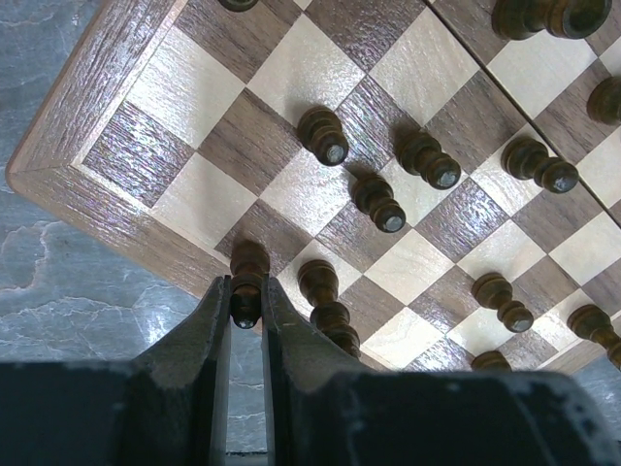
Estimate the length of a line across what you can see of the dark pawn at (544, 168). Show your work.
True span ≈ 2.7 cm
Endpoints: (506, 149), (575, 184)
Span in the image = √((575 - 506)² + (184 - 149)²) = 77 px
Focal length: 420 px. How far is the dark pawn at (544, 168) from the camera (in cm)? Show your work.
Distance from the camera = focal length × true span / span in the image = 420 × 2.7 / 77 = 14.7 cm
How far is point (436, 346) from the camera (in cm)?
21.3
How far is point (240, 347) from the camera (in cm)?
23.7
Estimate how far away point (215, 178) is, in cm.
16.1
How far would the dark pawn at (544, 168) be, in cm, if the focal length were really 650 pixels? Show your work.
Distance from the camera = focal length × true span / span in the image = 650 × 2.7 / 77 = 22.8 cm
